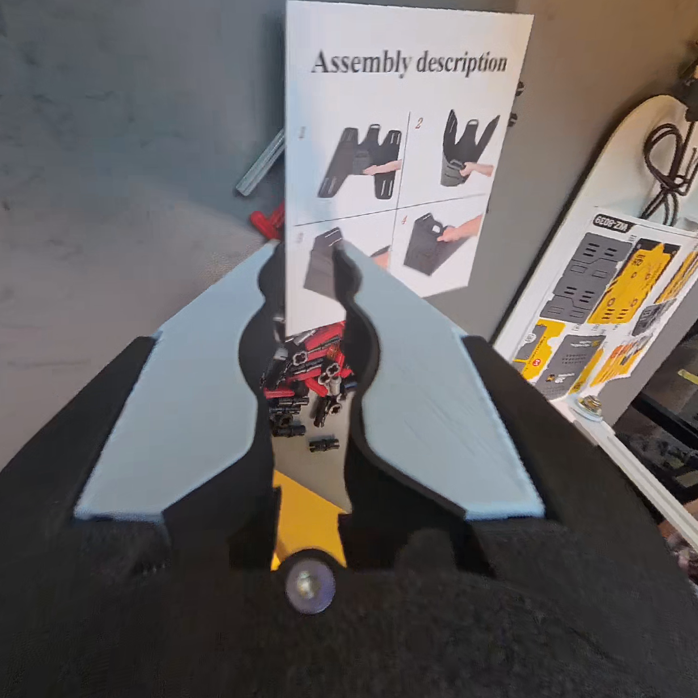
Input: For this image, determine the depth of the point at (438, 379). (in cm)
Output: ~8.8 cm
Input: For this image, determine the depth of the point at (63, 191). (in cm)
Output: ~11.1 cm
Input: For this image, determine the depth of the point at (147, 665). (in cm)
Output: ~4.9 cm
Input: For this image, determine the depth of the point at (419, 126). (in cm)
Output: ~14.6 cm
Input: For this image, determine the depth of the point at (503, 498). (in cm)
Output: ~7.0 cm
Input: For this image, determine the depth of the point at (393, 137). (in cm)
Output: ~14.4 cm
